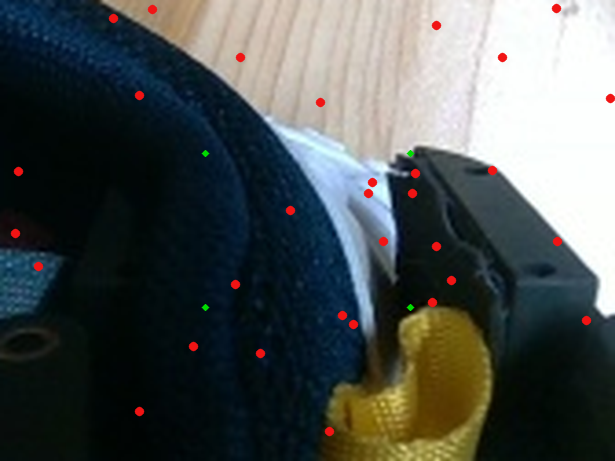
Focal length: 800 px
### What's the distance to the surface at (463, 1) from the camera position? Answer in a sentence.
I'd say 17 cm.

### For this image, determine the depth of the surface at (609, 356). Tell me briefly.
About 7 cm.

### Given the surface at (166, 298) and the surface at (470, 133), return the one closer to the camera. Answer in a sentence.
The surface at (166, 298) sits closer.

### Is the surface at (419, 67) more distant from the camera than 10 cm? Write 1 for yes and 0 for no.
1

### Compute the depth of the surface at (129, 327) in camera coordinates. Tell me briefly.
Maybe 8 cm.

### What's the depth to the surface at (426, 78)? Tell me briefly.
17 cm from the camera.

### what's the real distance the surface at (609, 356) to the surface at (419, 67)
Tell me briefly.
11 cm

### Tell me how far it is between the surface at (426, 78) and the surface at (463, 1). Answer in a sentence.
I'd say 2 cm.

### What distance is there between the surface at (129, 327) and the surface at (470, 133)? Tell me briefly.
approx 11 cm

